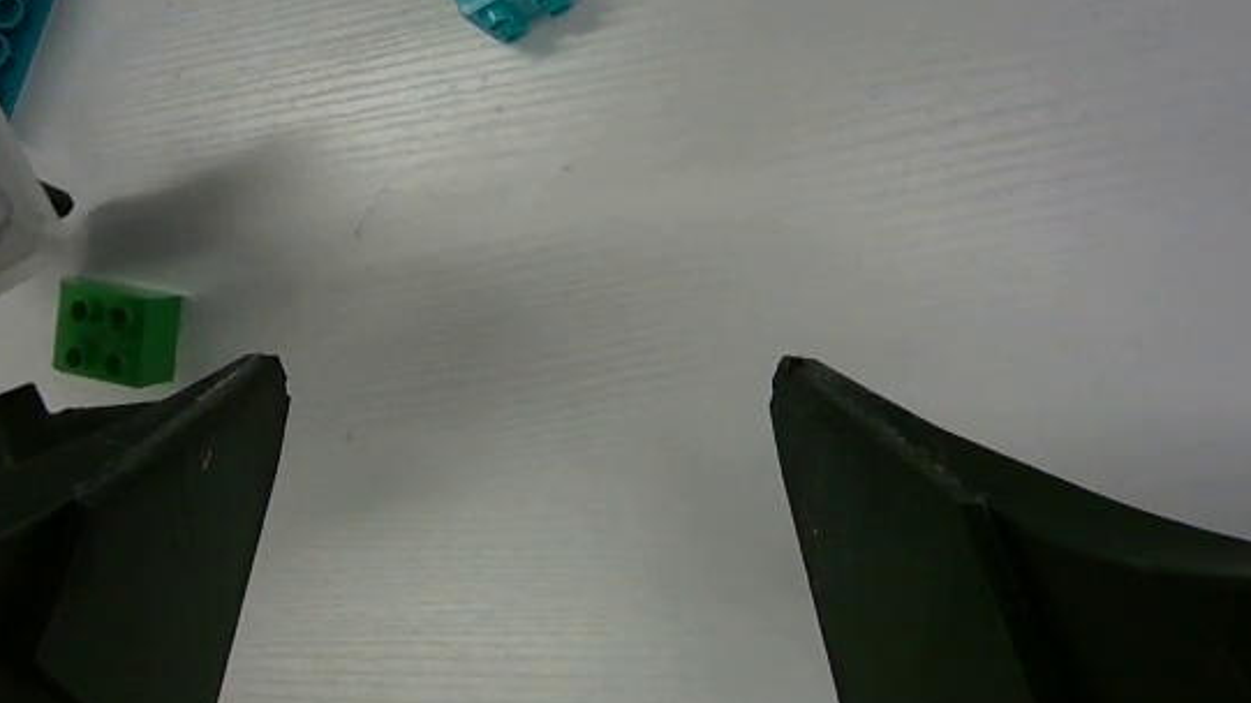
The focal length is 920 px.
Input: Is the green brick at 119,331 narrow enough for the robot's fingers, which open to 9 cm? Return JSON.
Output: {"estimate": true}
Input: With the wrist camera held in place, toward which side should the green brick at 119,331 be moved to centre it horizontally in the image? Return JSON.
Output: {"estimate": "right"}
